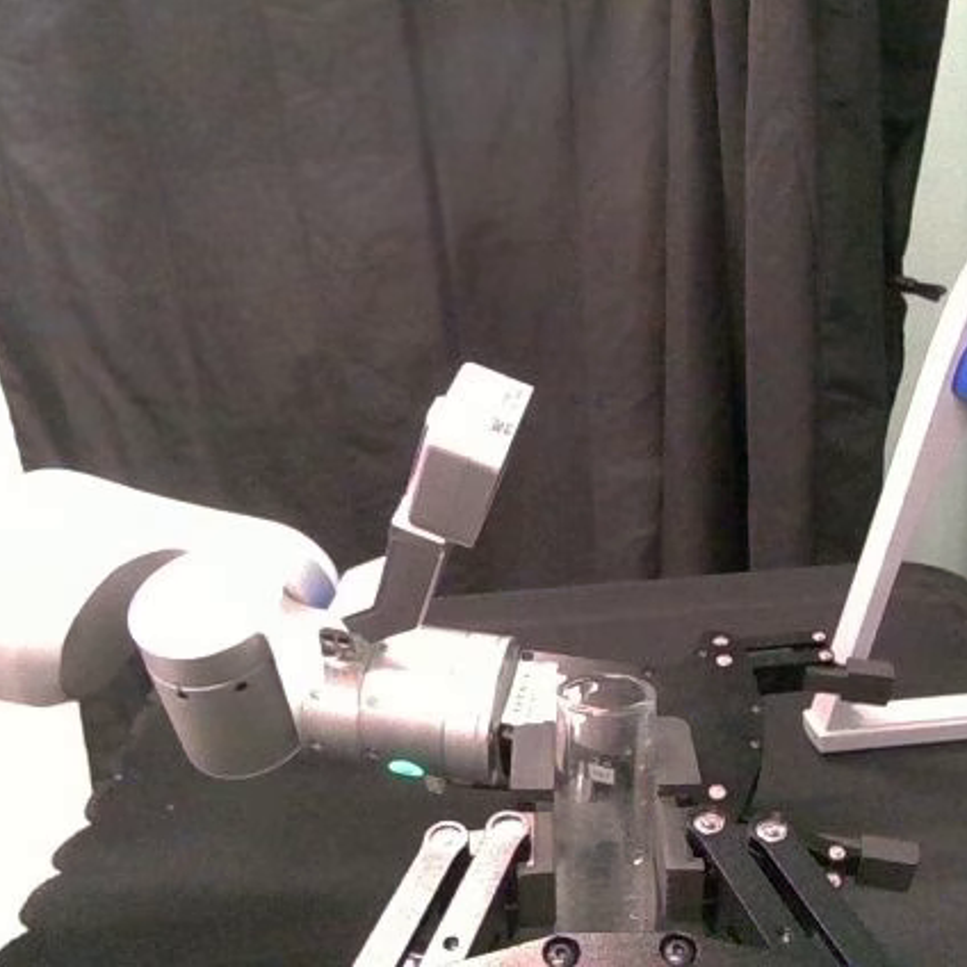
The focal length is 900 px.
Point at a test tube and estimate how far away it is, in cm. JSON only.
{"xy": [607, 876], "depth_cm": 14.7}
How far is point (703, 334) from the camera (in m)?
0.968
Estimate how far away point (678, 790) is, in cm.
15.5
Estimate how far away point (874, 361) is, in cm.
84.6
